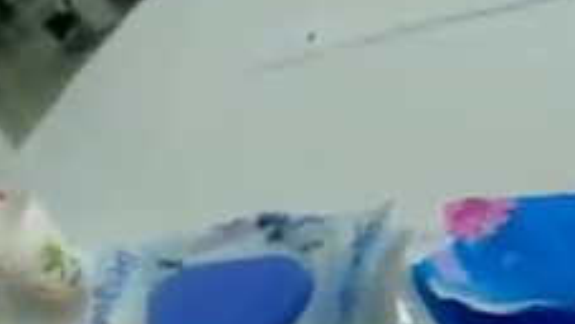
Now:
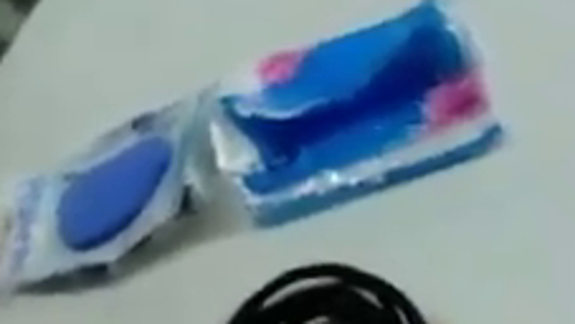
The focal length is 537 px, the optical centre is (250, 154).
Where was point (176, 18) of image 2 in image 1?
[315, 86]
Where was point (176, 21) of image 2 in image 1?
[315, 89]
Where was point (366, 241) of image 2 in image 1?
out of view
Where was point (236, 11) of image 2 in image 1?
[400, 103]
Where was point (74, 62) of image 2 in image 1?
[178, 98]
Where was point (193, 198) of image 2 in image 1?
out of view
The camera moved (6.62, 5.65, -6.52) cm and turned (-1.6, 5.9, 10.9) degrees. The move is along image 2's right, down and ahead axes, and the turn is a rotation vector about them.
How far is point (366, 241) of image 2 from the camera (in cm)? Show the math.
In image 1: out of view, so can't triangulate
Estimated depth ≈ 22.1 cm
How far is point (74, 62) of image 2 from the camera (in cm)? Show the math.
In image 1: (178, 98)
Lens distortion: too large to triangulate
Estimated depth ≈ 60.8 cm
